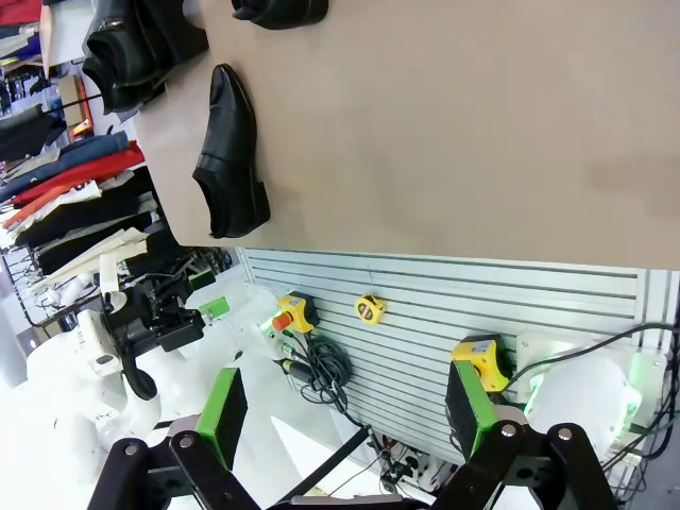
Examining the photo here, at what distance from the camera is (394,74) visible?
1.186 ft

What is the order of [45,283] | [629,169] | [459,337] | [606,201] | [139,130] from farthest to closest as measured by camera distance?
[45,283]
[139,130]
[459,337]
[606,201]
[629,169]

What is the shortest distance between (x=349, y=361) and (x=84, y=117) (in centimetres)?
607.6

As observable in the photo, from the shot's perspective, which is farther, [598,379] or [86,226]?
[86,226]

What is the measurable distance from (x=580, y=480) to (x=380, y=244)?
0.424 m

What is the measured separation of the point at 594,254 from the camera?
296mm

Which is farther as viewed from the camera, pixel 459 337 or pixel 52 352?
pixel 459 337

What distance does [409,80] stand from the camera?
0.353 meters

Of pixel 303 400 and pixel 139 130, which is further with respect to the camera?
pixel 303 400

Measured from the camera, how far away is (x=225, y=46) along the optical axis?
1.719ft

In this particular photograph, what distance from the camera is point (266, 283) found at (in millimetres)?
1064

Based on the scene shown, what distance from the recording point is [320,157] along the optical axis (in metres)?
0.494

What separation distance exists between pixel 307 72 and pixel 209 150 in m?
0.203

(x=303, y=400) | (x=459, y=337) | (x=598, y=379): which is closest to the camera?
(x=598, y=379)

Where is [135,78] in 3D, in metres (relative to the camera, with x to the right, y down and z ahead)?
(-0.324, -0.292, 0.506)

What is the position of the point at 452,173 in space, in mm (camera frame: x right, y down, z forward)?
(114, -88, 370)

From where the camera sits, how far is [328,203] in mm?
524

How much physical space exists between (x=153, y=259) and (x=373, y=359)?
2.288m

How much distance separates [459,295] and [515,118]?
36.1 cm

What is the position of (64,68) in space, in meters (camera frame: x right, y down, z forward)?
(-4.523, -3.180, 4.604)

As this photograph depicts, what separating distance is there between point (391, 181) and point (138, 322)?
37.4 cm

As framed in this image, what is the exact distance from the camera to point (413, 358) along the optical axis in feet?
2.492

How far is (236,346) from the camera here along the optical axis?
37.56 inches
